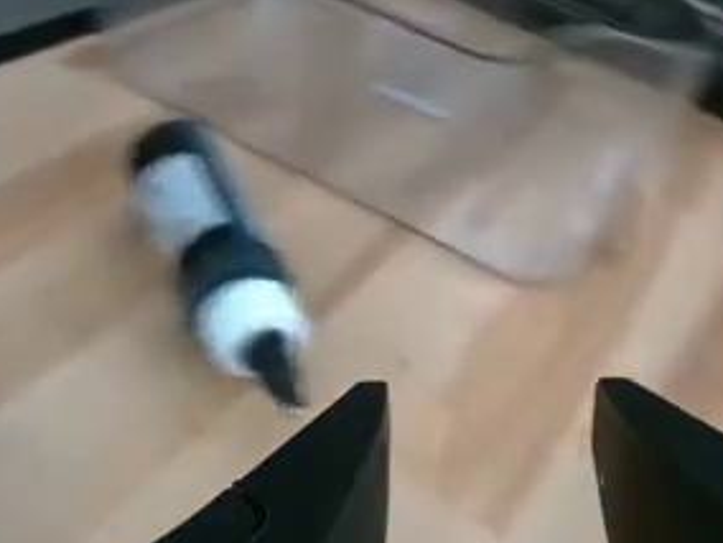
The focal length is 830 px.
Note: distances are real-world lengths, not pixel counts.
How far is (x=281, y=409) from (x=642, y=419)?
169mm

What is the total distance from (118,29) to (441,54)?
0.536 feet

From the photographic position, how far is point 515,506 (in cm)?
23.6

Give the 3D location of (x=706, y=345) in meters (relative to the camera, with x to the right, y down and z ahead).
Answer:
(0.131, 0.028, 0.303)

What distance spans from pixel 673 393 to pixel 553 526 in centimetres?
7.9

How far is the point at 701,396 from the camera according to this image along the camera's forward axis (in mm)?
283

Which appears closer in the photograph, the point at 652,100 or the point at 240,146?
the point at 240,146

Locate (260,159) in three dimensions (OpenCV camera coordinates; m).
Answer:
(-0.040, -0.045, 0.341)

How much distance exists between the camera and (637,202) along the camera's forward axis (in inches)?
14.64

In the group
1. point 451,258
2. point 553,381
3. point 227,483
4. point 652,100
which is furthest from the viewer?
point 652,100

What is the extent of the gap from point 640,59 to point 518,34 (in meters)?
0.075

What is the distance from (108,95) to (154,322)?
0.436 feet

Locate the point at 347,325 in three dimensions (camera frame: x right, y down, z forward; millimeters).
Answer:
(-4, 18, 279)

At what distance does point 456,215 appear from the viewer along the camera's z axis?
33.5 centimetres

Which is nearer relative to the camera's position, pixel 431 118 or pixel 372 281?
pixel 372 281

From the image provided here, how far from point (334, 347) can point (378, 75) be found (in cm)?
18.8

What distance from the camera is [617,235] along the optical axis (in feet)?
1.140

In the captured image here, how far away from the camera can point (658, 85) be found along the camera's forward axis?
473 mm

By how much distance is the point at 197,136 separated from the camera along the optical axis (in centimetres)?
28.8

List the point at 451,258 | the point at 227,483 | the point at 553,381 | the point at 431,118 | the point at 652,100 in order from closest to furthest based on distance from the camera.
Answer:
the point at 227,483
the point at 553,381
the point at 451,258
the point at 431,118
the point at 652,100

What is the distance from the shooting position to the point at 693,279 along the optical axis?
1.098 feet

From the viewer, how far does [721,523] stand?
0.227 feet
